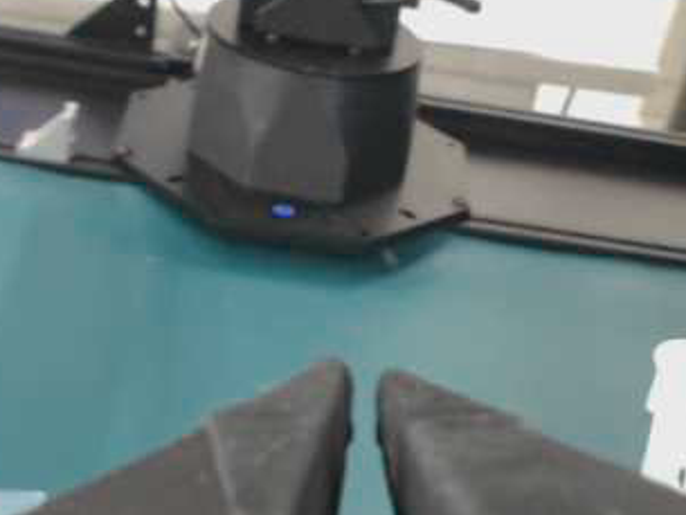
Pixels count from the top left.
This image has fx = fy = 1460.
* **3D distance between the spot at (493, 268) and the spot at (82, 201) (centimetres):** 23
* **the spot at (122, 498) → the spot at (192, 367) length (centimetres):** 58
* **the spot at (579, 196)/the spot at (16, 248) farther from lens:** spot at (579, 196)
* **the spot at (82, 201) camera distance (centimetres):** 80
